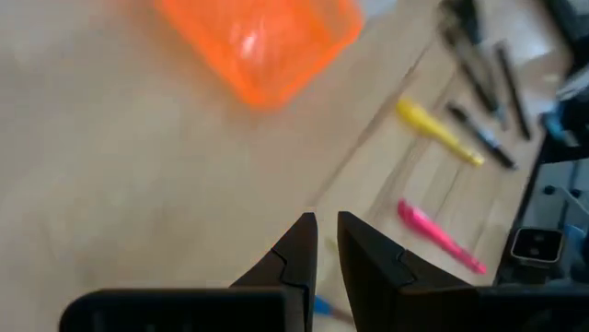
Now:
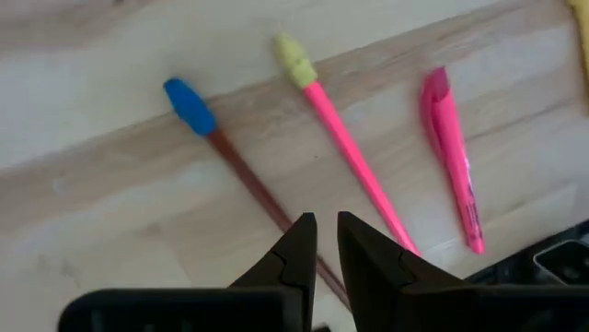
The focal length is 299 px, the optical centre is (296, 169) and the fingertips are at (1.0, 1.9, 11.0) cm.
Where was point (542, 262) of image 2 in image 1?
[518, 253]
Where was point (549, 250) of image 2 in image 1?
[515, 242]
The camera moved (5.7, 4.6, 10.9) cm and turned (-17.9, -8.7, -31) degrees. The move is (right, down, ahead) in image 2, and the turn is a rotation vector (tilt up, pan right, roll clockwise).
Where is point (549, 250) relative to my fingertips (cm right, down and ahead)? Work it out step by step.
In image 1: (515, 242)
Lens distortion: small, but the parallax is too slight for a reliable depth
Depth by eye ≈ 22.2 cm
Right of the camera ≈ 19.0 cm
Down from the camera ≈ 6.1 cm
From the fingertips = (right, down, depth) − fingertips = (19.0, 6.1, 22.2) − (1.0, 1.9, 11.0) = (18.0, 4.2, 11.2) cm
Between the fingers? no
